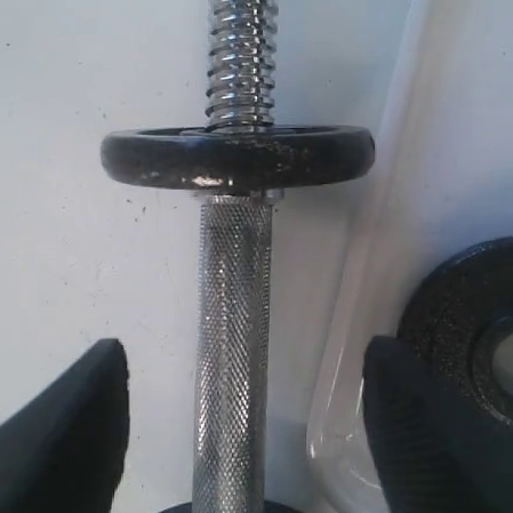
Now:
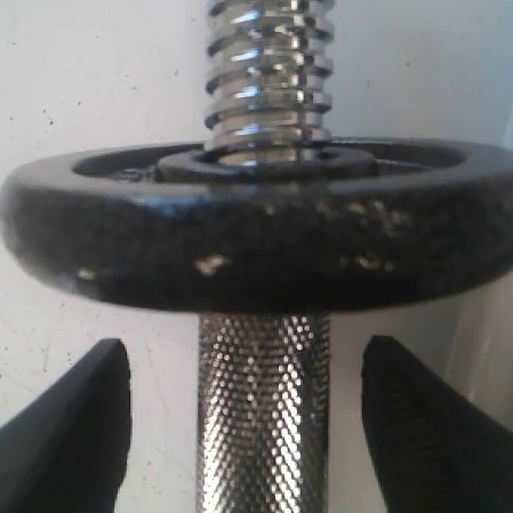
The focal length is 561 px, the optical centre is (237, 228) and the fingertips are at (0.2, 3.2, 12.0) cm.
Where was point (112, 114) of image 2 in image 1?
[148, 109]
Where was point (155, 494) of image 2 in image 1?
[171, 356]
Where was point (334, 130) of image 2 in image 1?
[277, 119]
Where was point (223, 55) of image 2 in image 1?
[216, 76]
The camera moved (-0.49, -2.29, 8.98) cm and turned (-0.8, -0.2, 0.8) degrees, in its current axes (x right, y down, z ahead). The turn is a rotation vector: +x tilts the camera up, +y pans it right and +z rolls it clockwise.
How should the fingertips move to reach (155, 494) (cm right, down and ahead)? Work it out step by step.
Match in image 1: (171, 356)
Lens distortion: small
Without the rotation = (171, 356) rotated by (0.8, 0.2, -0.8) degrees = (175, 349)
Disparity in y = 349 - 494 = -145 px
Pixels from centre = 349 - 228 = 121 px
Depth = (focal length * move down - pixels from centre * move ahead) / disparity = (561 * (-2.29) - 121 * 8.98) / (-145) = (-1284.69 - 1086.58) / (-145) = -2371.27 / (-145) = 16.4 cm
Right of the camera: about -2.3 cm
Down from the camera: about 7.6 cm
Offset = (right, down, depth) - fingertips = (-2.3, 7.6, 16.4) - (0.2, 3.2, 12.0) = (-2.5, 4.4, 4.4) cm
If I closed now, would that point be between the fingertips? no
